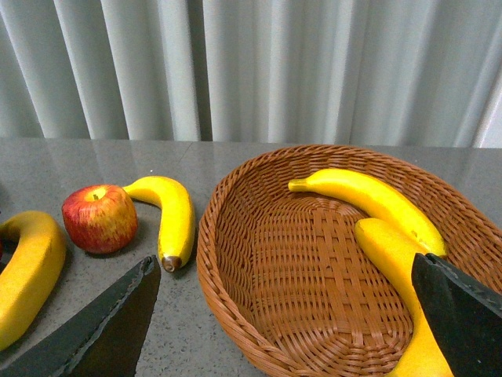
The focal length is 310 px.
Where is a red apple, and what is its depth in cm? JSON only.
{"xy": [100, 219], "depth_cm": 31.2}
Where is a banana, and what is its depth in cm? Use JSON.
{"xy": [28, 278], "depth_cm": 26.3}
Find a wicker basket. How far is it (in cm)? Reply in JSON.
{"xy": [292, 288], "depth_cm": 28.2}
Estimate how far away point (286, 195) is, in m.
0.411
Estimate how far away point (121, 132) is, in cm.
67.9
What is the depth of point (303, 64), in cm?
58.4
